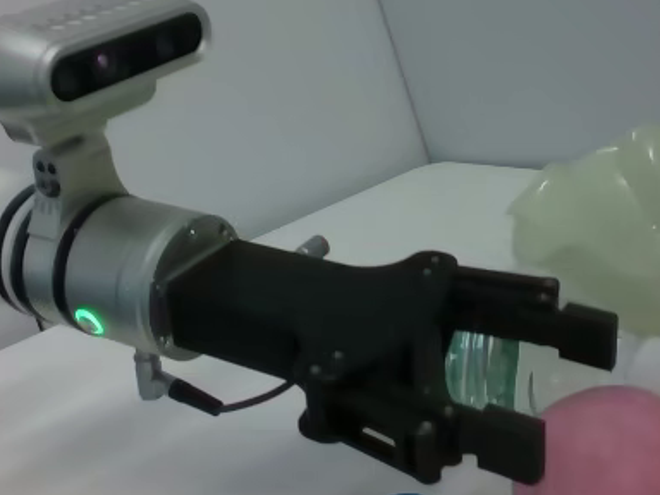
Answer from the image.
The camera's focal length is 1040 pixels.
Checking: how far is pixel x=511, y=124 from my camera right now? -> 84.5 centimetres
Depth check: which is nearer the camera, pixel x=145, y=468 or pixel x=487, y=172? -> Pixel x=145, y=468
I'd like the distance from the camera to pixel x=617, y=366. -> 39.4 centimetres
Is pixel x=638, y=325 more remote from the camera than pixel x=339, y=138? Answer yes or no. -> No
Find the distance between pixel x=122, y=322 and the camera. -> 38.1 centimetres
